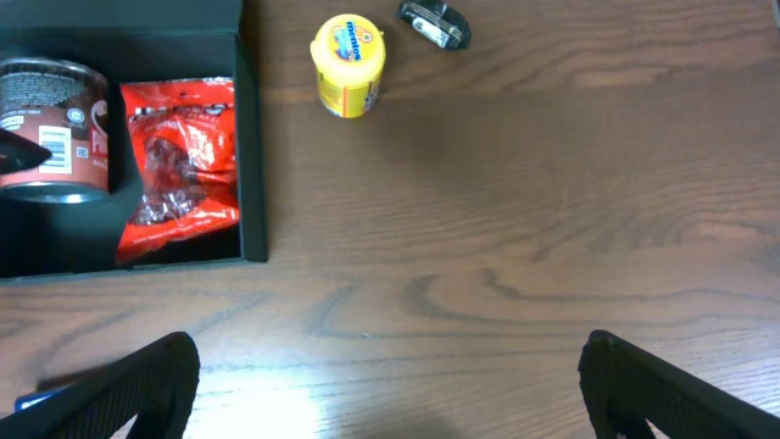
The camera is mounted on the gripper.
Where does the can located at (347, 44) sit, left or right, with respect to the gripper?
left

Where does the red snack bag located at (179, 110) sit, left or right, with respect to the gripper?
left

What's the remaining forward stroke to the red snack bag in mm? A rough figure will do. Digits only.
267

